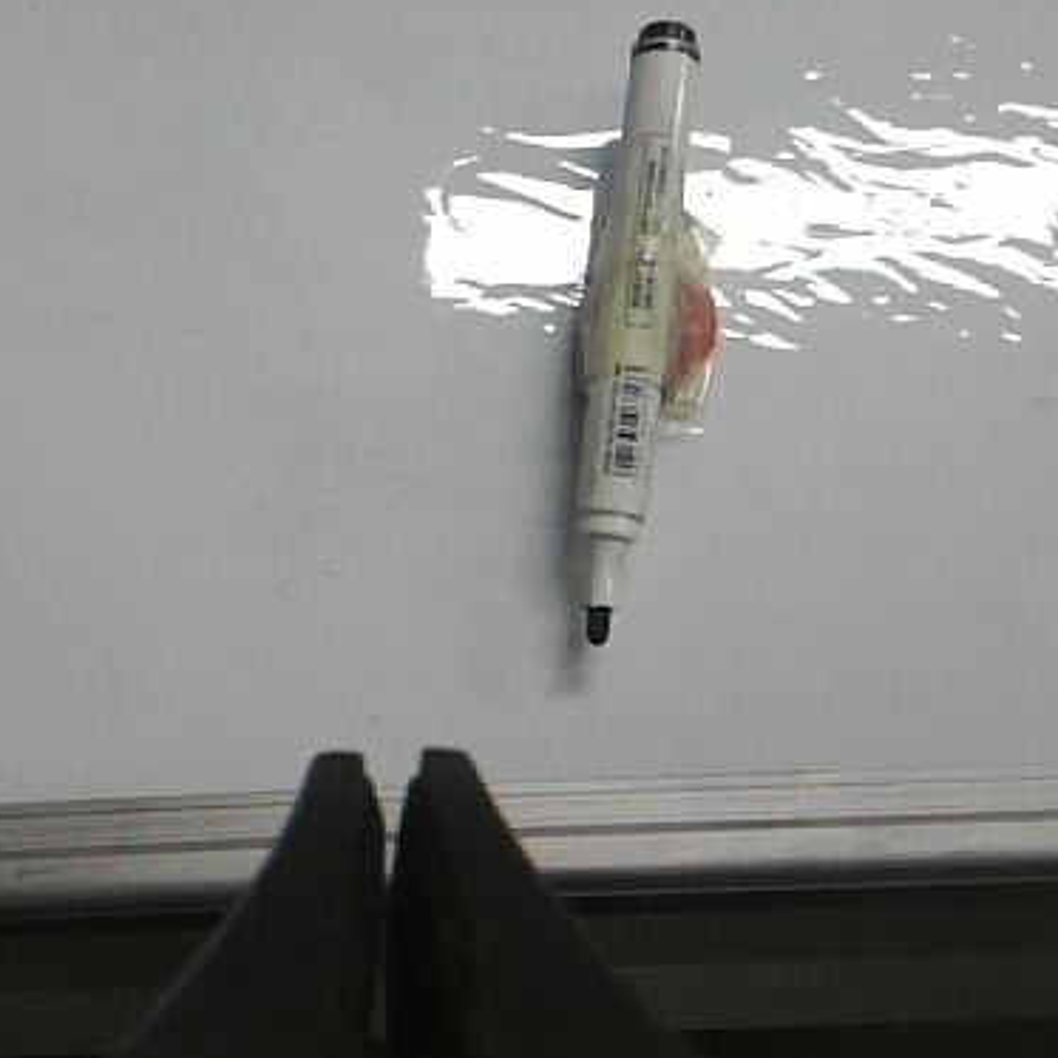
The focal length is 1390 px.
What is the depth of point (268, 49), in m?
0.336
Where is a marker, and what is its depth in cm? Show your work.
Location: (633, 268)
Edge pixels: (598, 642), (659, 24)
Size in pixels = √((659 - 598)² + (642 - 24)²) = 621 px
Real size ≈ 13.4 cm
Distance from the camera = focal length · real size / size in pixels = 1390 · 13.4 / 621 = 30.0 cm
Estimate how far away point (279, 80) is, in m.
0.333
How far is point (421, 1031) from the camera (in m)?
0.088
